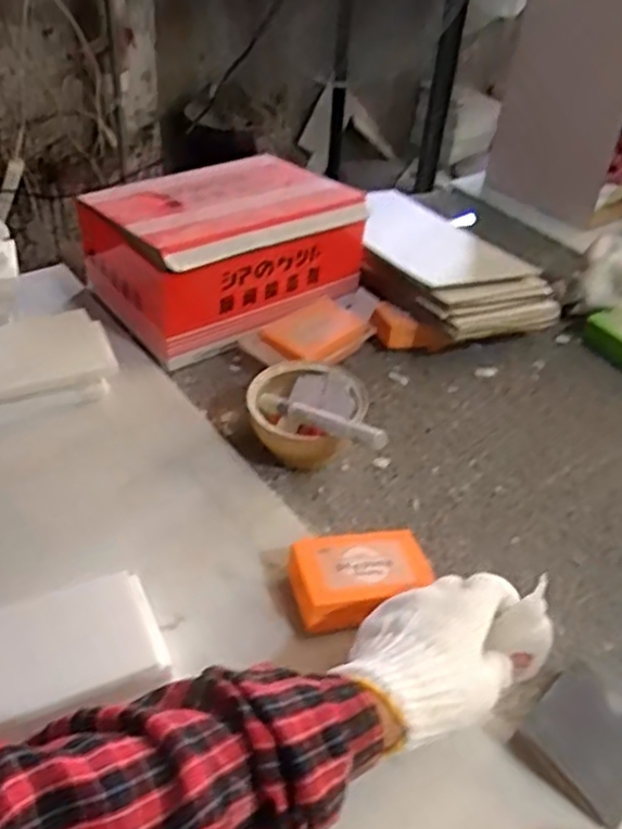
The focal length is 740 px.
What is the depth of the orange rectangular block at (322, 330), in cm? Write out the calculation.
Opposite edges: (283, 357), (365, 316)
Real size: about 9.4 cm
Size in the image = sqrt((365 - 283)^2 + (357 - 316)^2) = 92 px
Distance = focal length * real size / size in the image = 740 * 9.4 / 92 = 75.6 cm
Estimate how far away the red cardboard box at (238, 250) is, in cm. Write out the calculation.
Opposite edges: (86, 284), (367, 217)
Real size: about 30.6 cm
Size in the image = sqrt((367 - 86)^2 + (284 - 217)^2) = 289 px
Distance = focal length * real size / size in the image = 740 * 30.6 / 289 = 78.4 cm
